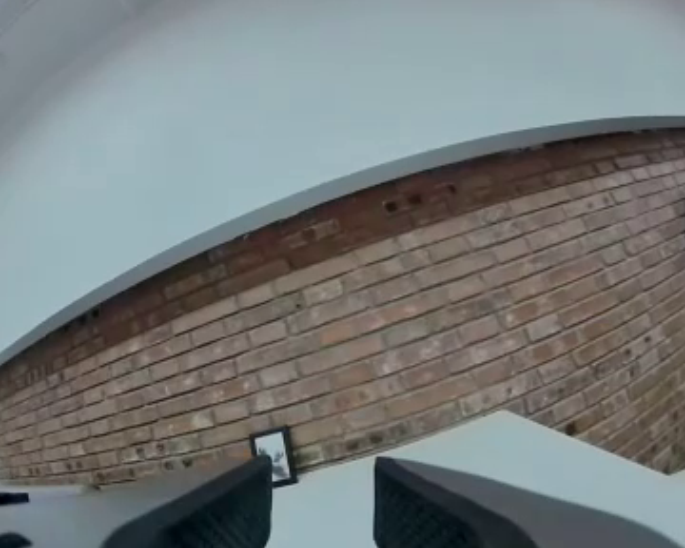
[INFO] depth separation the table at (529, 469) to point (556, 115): 14.9 inches
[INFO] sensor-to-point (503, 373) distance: 26.4 inches
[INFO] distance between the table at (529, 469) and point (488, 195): 28.4 inches
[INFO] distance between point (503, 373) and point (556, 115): 30.5 inches
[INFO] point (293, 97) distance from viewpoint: 31.6 inches
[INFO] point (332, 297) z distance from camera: 30.2 inches
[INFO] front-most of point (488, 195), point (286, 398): point (286, 398)
